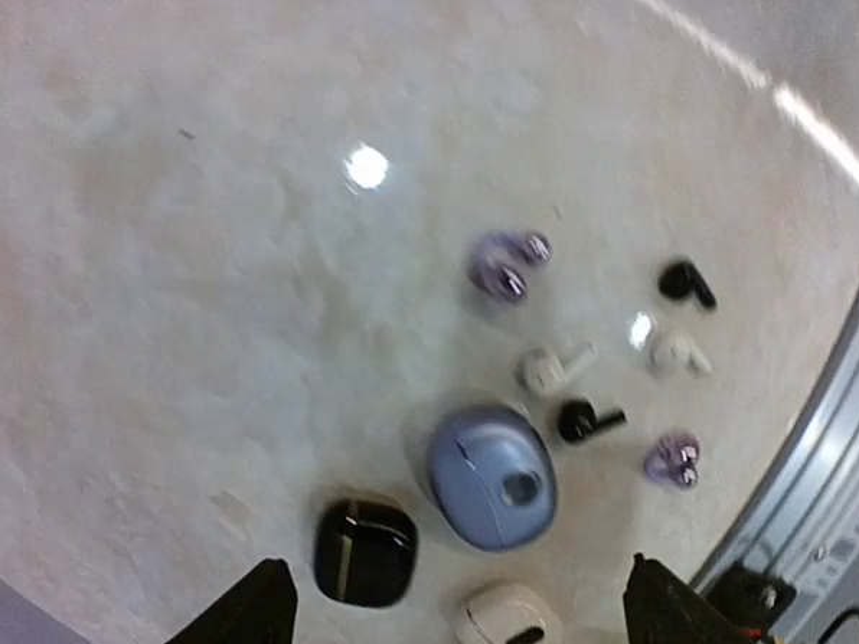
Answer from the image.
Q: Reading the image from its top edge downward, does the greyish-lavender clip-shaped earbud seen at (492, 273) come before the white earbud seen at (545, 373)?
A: yes
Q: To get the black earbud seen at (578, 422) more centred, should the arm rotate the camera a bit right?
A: yes
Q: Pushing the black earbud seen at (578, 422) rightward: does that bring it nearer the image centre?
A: no
